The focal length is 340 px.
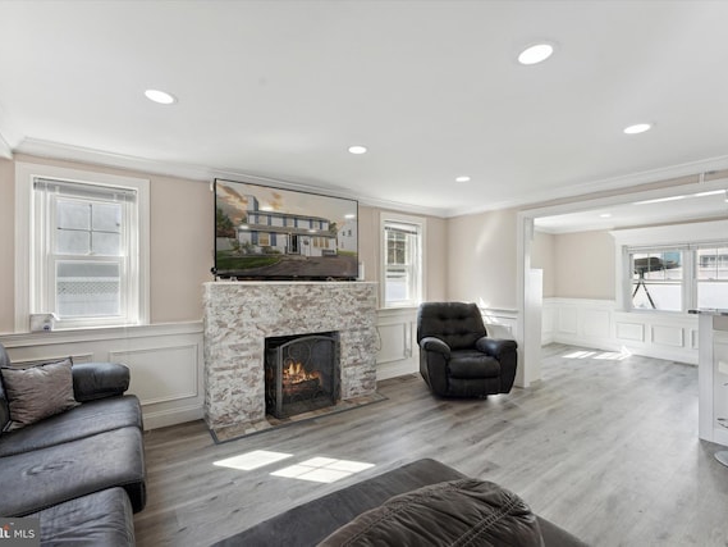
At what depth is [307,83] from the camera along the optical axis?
1927 millimetres

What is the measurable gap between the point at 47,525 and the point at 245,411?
206 cm

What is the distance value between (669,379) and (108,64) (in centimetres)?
683

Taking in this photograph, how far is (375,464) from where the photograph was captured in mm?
2617

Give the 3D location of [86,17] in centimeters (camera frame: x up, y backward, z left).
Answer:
(107, -142, 116)

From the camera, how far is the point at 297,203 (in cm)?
379

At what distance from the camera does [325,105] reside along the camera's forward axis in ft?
7.14

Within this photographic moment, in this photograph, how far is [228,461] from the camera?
8.64 ft

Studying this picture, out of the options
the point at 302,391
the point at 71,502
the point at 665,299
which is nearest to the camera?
the point at 71,502

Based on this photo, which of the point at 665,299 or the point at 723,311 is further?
the point at 665,299

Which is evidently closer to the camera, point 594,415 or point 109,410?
point 109,410

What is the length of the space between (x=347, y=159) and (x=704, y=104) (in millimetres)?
2473

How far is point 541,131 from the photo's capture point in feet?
8.31

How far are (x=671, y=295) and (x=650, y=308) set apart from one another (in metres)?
0.36

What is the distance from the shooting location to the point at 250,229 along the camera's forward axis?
349 cm

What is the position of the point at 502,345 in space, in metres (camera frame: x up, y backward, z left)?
(-0.83, -4.01, -1.60)

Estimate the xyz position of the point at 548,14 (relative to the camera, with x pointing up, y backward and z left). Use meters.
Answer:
(1.05, -1.41, -0.75)

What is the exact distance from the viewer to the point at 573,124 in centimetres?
243

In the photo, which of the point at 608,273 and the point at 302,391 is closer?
the point at 302,391

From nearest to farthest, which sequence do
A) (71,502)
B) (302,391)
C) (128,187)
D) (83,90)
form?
(71,502) < (83,90) < (128,187) < (302,391)

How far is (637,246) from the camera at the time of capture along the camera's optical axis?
632 centimetres

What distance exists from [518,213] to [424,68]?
3.24 meters

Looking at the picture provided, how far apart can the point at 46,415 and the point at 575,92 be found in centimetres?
384
